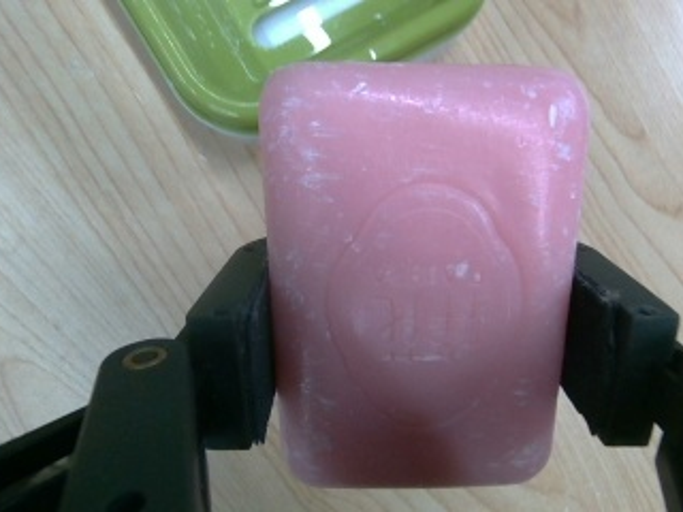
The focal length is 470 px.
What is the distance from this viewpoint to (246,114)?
116 mm

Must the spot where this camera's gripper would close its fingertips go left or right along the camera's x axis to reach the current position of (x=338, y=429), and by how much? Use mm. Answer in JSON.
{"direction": "left", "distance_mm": 20}

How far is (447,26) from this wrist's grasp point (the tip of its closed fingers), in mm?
67

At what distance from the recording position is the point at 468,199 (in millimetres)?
67

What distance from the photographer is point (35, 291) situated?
0.502 ft

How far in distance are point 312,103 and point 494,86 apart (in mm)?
26

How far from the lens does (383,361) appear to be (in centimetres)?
7.4

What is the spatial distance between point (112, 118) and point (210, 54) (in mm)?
42

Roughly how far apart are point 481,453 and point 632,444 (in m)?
0.024

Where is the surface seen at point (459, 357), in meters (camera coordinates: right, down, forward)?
(0.019, 0.016, 0.073)

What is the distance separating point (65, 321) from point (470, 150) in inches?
5.58

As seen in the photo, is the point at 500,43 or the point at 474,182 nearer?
the point at 474,182

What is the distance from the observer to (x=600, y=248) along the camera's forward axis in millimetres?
157

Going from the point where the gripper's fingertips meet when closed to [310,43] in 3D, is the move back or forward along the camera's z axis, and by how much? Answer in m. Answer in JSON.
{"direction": "forward", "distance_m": 0.033}

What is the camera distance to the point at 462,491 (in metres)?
0.161

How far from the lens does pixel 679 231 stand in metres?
0.157

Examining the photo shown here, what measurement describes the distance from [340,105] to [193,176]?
0.098 metres

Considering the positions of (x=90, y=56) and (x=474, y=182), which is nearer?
(x=474, y=182)

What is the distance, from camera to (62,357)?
0.507 feet

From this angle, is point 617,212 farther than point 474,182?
Yes

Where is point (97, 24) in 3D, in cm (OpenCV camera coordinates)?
(-7.4, -7.1, 14.8)

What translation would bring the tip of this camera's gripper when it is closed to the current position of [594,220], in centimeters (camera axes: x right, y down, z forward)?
(7.0, -1.9, 4.5)

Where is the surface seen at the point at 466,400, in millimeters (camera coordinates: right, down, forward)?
(21, 24, 75)

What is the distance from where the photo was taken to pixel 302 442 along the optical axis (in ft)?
0.260

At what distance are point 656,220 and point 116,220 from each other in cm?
18.3
